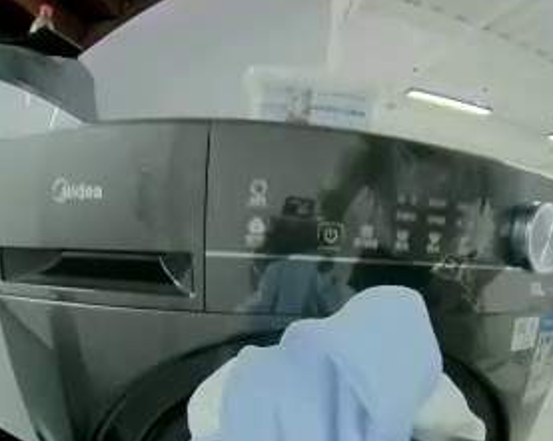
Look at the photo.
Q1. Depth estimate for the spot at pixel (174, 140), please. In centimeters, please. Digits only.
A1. 21.3

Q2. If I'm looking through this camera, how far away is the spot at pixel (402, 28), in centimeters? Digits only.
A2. 231.7

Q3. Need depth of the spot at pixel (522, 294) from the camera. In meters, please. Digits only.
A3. 0.218

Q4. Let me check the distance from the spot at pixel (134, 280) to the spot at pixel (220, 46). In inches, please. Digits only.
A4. 68.1

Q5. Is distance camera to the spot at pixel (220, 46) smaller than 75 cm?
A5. No.

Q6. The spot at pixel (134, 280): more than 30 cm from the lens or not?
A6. No.

